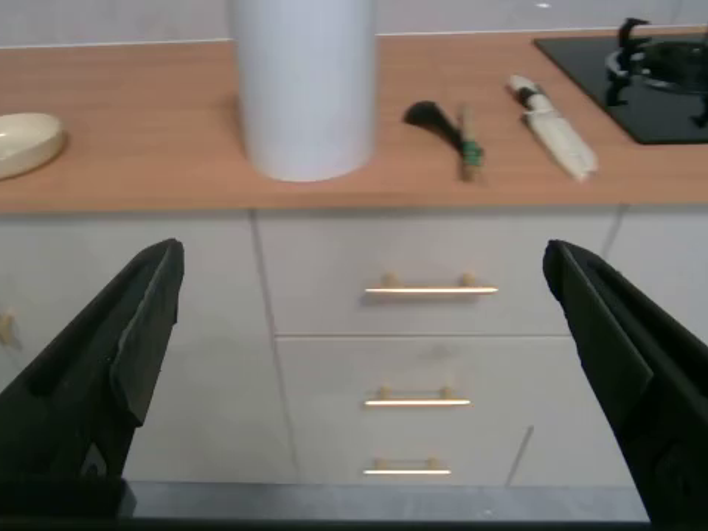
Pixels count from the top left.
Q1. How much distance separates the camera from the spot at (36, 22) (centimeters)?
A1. 87.0 cm

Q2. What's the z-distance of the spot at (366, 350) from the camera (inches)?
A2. 24.8 in

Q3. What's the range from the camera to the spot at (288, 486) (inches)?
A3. 38.1 in

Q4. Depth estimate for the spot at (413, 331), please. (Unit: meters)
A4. 0.611 m

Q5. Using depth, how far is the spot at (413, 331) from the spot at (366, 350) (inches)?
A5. 2.7 in

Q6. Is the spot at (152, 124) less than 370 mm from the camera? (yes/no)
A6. No

